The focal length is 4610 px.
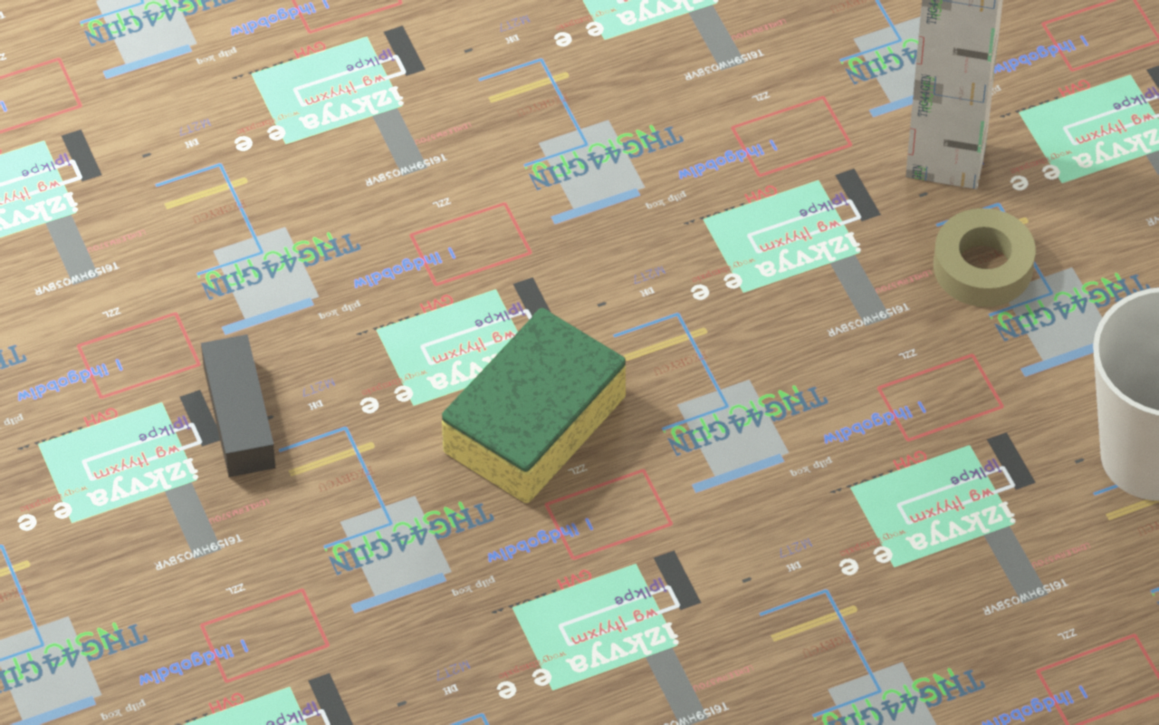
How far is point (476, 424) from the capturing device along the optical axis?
266.6 centimetres

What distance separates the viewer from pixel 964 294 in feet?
9.046

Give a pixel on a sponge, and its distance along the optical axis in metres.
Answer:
(533, 405), 2.674 metres

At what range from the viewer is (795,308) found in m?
2.762

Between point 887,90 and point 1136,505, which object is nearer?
point 1136,505

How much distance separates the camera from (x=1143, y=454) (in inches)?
103.78

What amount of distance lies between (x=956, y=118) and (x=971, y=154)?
0.034 meters

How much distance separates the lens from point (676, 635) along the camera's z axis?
2.628 meters

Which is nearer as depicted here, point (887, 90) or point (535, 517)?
point (535, 517)

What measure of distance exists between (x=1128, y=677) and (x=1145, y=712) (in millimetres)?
25

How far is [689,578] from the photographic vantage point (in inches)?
104.35

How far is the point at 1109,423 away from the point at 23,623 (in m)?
0.631

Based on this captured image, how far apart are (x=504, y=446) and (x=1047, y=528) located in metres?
0.318

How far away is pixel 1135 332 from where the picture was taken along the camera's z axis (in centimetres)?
265.9

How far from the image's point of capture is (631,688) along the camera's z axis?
2608mm

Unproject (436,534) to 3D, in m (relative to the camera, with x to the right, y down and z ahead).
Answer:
(-0.083, 0.099, 2.668)

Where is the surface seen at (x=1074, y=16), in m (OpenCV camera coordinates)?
(0.310, -0.217, 2.894)
